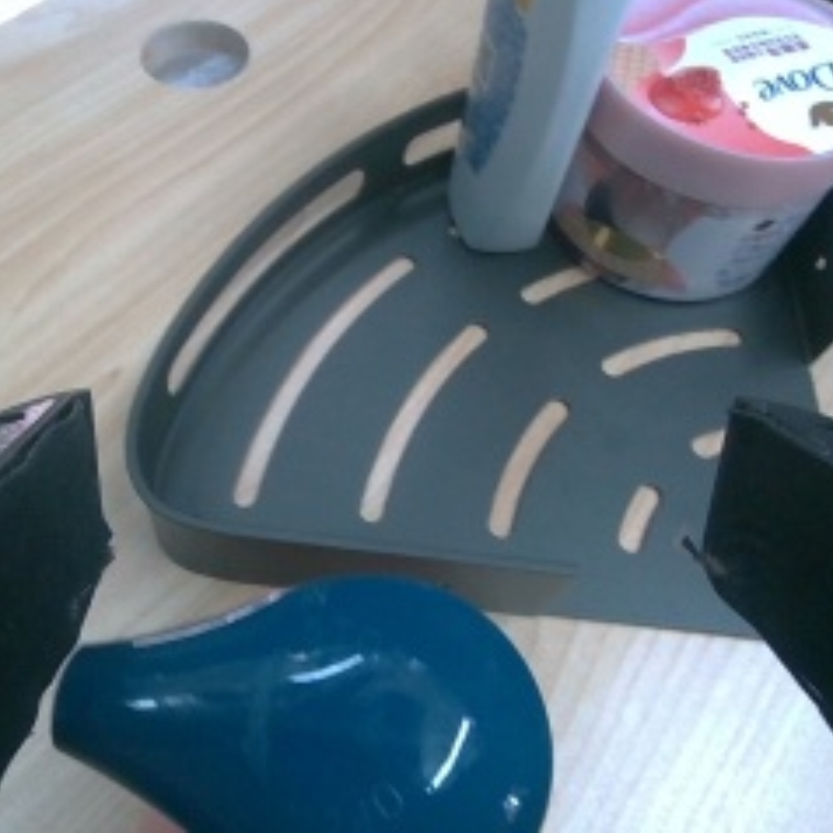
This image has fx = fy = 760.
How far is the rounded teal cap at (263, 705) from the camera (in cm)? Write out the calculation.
Physical size ≈ 4.8 cm
Opposite edges: (57, 705), (540, 705)
Size in pixels = 540 - 57 = 483 px
Depth = focal length * physical size / size in pixels = 760 * 4.8 / 483 = 7.6 cm
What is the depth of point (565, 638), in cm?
22.3
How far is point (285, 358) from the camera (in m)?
0.267
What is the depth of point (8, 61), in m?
0.346
